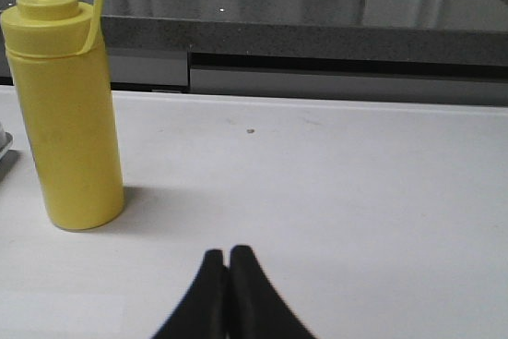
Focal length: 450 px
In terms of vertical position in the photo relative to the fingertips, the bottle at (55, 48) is further up.
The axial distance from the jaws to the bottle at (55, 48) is 0.187 m.
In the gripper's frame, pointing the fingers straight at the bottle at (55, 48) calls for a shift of 0.110 m left and 0.036 m up.
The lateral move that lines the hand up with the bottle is 0.110 m left.
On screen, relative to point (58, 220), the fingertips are lower.
